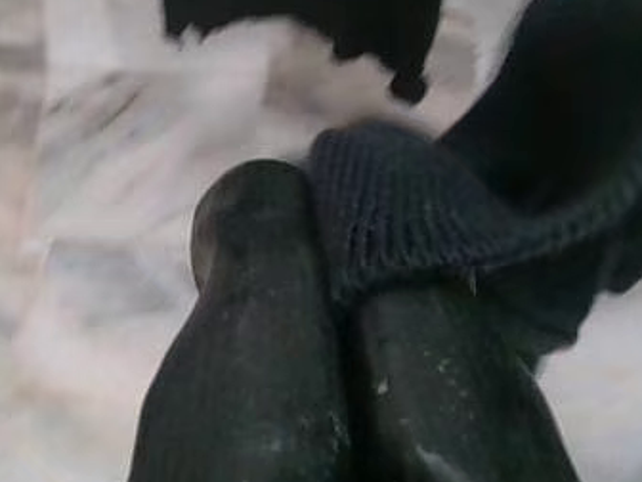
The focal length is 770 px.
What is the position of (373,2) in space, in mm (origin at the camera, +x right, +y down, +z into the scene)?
(60, -271, 866)

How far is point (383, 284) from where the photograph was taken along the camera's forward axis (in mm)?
70

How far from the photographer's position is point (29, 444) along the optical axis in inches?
32.05

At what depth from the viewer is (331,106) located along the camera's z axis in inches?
42.05

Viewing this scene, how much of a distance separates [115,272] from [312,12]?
1.294ft

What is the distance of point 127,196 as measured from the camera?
38.76 inches

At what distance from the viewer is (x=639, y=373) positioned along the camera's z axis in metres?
0.88

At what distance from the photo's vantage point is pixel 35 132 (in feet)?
3.42

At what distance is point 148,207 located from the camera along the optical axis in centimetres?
97.5

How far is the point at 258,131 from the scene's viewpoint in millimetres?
1045

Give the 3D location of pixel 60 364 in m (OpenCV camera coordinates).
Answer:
(-0.296, 0.140, 0.861)

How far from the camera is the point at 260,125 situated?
3.449 ft

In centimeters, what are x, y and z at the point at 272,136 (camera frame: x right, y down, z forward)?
(-6.7, -14.1, 103.8)
